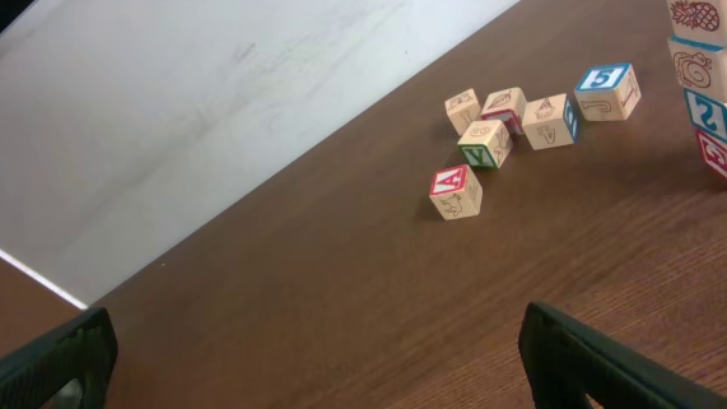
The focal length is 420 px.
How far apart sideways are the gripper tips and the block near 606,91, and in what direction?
20.9 centimetres to the right, approximately.

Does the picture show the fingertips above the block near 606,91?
No.

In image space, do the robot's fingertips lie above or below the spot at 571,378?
The robot's fingertips appear above the spot at 571,378 in the frame.

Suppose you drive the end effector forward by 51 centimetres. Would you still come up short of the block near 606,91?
no

